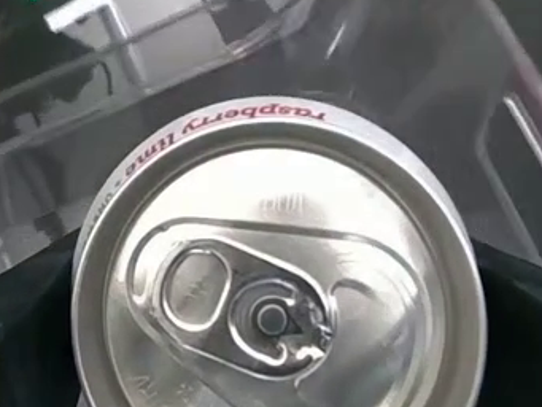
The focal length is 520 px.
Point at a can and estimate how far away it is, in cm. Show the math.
Pixel: (277, 301)
Endpoints: (75, 265), (474, 265)
Size in pixels = 474 − 75 = 399 px
True size ≈ 5.6 cm
Distance = focal length × true size / size in pixels = 520 × 5.6 / 399 = 7.3 cm
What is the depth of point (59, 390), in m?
0.078
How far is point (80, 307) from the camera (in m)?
0.073
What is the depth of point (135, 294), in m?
0.075
